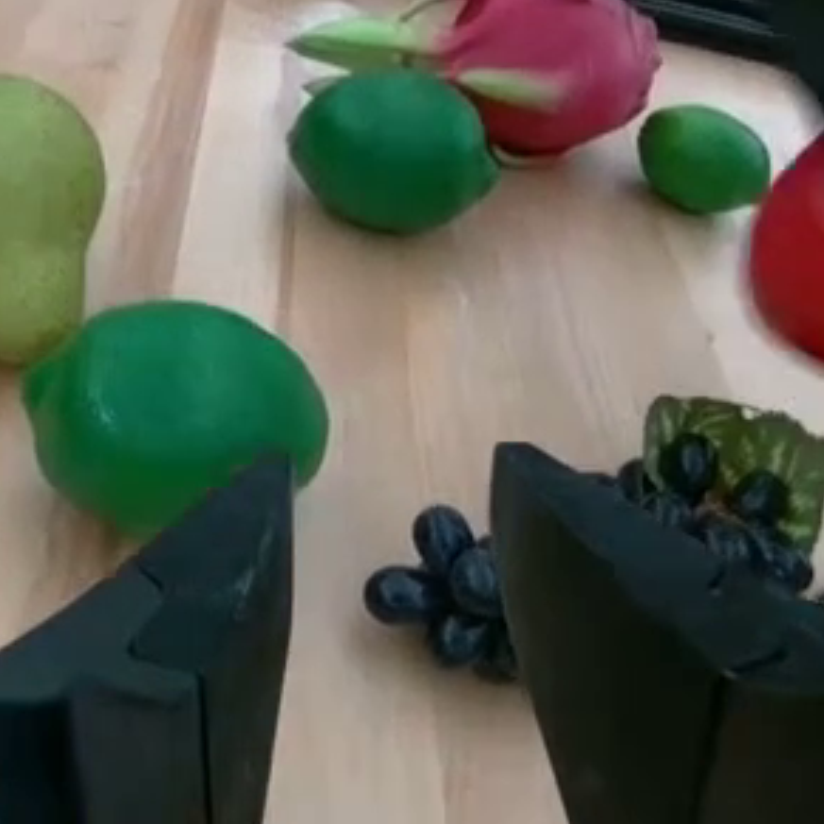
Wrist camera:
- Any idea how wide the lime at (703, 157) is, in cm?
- 5.9 cm
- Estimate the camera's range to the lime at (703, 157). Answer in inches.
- 17.4 in
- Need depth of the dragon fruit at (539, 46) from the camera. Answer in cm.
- 41.9 cm
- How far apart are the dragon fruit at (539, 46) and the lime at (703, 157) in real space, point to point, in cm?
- 10.1 cm
